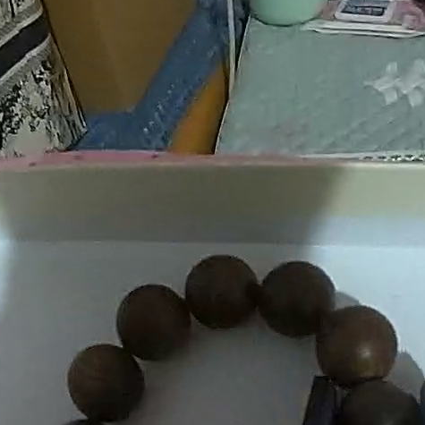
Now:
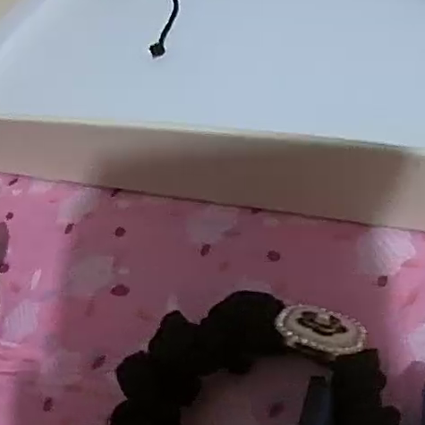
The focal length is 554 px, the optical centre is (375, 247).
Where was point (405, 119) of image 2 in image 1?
out of view
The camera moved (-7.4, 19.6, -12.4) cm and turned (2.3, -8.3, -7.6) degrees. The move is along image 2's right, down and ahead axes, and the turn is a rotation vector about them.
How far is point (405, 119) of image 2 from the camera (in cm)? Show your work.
Match in image 1: out of view, so can't triangulate
Depth ~ 18.1 cm
